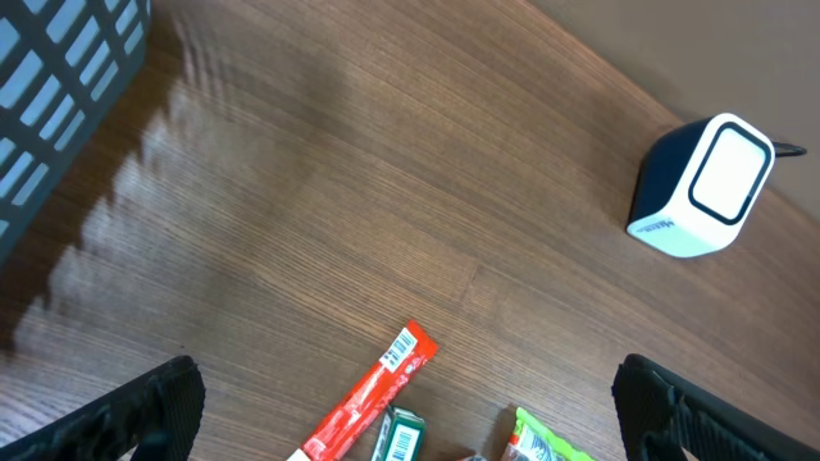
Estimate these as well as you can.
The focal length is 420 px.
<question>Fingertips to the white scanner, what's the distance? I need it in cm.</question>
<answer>40 centimeters</answer>
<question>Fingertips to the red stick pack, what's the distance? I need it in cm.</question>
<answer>24 centimeters</answer>
